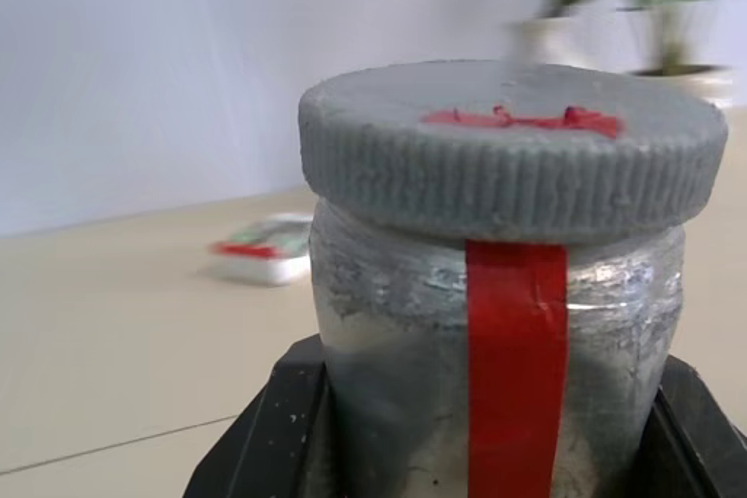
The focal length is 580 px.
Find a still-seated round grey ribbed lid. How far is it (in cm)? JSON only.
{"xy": [586, 192], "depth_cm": 5.4}
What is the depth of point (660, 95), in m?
0.070
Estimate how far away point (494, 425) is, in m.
0.061
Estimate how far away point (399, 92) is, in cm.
6.5
